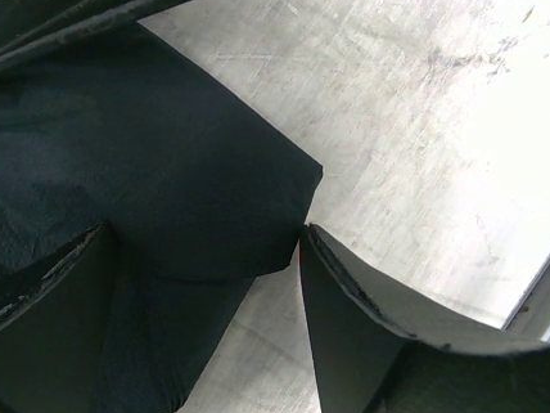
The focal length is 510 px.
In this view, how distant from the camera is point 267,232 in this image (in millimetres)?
157

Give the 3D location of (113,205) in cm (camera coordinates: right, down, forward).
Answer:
(-4.7, 0.0, 14.4)

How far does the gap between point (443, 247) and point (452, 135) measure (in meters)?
0.038

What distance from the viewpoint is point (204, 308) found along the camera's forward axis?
0.511ft

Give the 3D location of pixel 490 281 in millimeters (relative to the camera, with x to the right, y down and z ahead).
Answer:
(73, 25, 180)

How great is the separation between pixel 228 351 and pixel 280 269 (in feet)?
0.102

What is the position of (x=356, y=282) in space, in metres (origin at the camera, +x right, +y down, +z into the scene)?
(0.016, 0.015, 0.102)

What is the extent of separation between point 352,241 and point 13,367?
0.377 feet

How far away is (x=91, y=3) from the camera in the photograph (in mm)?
89

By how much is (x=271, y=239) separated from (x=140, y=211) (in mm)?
41

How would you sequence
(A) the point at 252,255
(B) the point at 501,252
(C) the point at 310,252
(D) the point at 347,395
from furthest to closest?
(B) the point at 501,252 → (A) the point at 252,255 → (C) the point at 310,252 → (D) the point at 347,395

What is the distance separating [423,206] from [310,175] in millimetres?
41

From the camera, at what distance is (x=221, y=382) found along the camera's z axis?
162 mm

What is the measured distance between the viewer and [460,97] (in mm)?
174

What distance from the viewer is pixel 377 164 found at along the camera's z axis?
0.169 metres

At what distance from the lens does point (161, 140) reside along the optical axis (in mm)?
147

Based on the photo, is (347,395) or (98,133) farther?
(98,133)

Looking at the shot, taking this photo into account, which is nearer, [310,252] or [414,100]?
[310,252]

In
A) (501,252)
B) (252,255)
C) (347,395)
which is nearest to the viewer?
(347,395)

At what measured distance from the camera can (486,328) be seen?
0.082 meters

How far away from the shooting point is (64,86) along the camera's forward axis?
0.453ft

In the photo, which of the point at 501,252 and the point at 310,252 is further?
the point at 501,252

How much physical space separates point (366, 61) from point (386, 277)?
8.7cm
